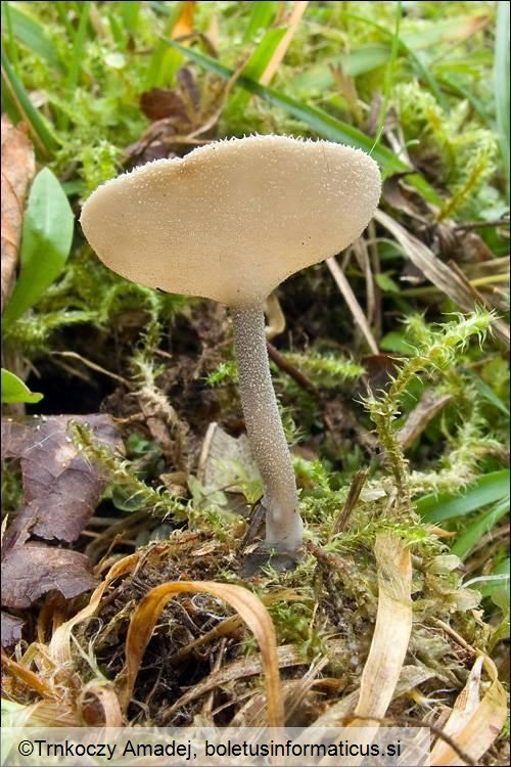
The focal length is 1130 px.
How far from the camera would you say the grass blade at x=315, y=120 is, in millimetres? 190 millimetres.
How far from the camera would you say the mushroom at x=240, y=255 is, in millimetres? 129 millimetres.
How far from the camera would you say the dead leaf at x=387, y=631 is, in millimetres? 127 millimetres.
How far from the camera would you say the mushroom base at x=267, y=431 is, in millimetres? 140 millimetres.
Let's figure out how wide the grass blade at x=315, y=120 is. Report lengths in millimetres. 3 millimetres.
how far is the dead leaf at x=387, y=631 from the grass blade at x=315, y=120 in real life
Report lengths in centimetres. 9.6 centimetres.
